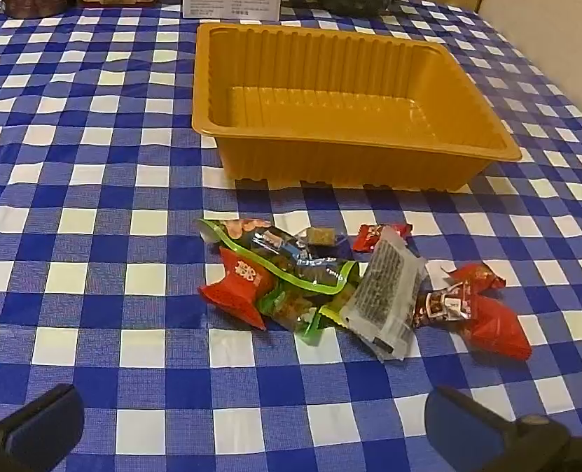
Question: Find the distance between the spot at (424, 325) and the camera.
A) 1.236m
B) 0.526m
C) 0.806m
D) 0.343m
Answer: D

Question: Give me the depth of the spot at (414, 431).
A) 0.165m
B) 0.289m
Answer: B

Question: What's the distance from my viewpoint to the spot at (452, 255)?
A) 0.400m
B) 0.109m
C) 0.209m
Answer: A

Question: please estimate depth for the spot at (273, 120)
A) 0.878m
B) 0.500m
C) 1.542m
D) 0.285m
Answer: B

